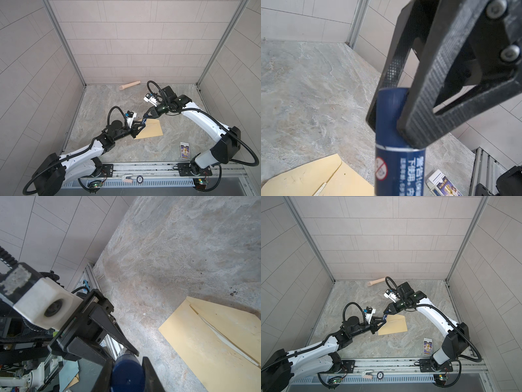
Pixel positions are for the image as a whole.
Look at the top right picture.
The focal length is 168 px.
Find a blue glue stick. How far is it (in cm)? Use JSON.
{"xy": [399, 181], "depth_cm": 7.4}
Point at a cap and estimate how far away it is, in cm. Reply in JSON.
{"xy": [389, 113], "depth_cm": 7.5}
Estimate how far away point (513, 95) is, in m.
0.087
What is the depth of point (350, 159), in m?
0.359
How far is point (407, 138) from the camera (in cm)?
7.0
